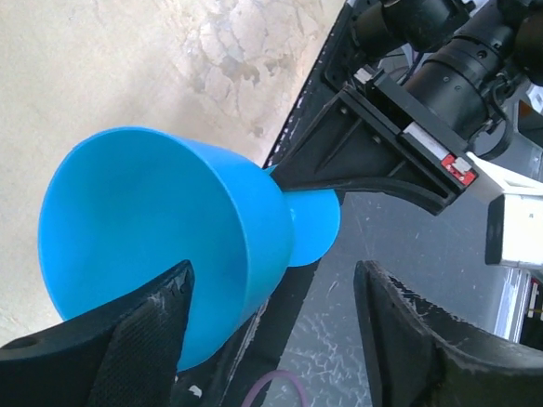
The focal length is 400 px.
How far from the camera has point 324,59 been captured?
50.7 centimetres

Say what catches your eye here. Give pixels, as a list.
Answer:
- bowl (154, 216)

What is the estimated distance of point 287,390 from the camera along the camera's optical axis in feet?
1.44

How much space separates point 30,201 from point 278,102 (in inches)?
10.61

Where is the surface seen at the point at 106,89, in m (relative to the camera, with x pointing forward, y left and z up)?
(0.374, 0.149, 0.103)

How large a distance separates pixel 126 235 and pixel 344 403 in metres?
0.41

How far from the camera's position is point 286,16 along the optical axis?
486 mm

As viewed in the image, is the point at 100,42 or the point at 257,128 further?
the point at 257,128

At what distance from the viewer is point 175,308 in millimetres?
123

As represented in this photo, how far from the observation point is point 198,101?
16.51 inches

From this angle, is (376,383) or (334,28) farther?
(334,28)

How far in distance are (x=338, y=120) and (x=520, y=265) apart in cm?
14.2

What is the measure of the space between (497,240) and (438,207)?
40 mm

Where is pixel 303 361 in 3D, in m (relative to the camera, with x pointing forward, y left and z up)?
(0.452, -0.037, -0.179)

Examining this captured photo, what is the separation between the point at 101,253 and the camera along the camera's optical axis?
0.17 meters

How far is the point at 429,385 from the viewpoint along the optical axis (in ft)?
0.25

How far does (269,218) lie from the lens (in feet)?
0.57

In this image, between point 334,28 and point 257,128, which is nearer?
point 257,128
